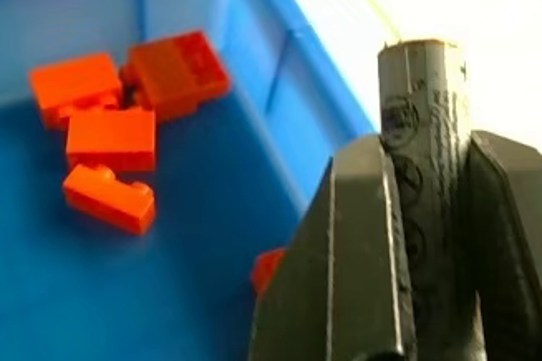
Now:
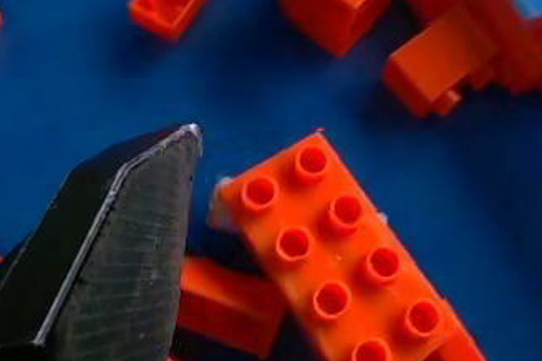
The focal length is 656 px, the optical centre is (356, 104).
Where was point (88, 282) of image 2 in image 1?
on the gripper
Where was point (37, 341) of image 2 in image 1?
on the gripper
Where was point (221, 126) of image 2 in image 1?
out of view
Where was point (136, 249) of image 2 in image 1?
on the gripper
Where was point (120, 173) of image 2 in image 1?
on the gripper
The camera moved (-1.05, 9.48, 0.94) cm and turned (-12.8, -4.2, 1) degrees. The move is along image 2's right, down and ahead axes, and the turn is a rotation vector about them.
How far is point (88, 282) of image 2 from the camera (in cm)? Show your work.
Match in image 1: it moves with the camera, so can't triangulate
Depth by eye ~ 6.2 cm
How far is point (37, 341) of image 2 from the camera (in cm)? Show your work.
Match in image 1: it moves with the camera, so can't triangulate
Depth by eye ~ 5.5 cm
